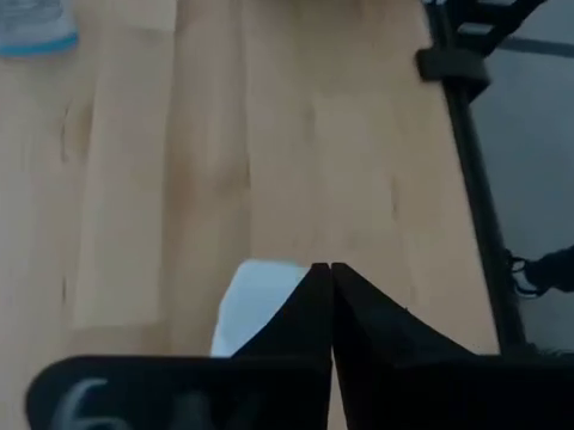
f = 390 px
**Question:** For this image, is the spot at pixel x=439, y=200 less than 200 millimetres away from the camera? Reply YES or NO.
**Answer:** NO

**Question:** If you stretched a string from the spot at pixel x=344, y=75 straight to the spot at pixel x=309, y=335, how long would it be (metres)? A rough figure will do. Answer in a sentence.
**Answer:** distance from the spot at pixel x=344, y=75 to the spot at pixel x=309, y=335 is roughly 0.25 metres

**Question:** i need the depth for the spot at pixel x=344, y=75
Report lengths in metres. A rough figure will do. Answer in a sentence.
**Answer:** The z-distance from the camera to the spot at pixel x=344, y=75 is 0.28 metres.

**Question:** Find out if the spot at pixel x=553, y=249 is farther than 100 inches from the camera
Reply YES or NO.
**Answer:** NO

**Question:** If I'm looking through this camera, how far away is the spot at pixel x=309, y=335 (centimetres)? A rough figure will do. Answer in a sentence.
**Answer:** The spot at pixel x=309, y=335 has a depth from the camera of 7 centimetres.

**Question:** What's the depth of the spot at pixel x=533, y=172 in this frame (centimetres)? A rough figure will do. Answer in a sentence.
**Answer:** Along the camera's viewing axis, the spot at pixel x=533, y=172 is 136 centimetres out.

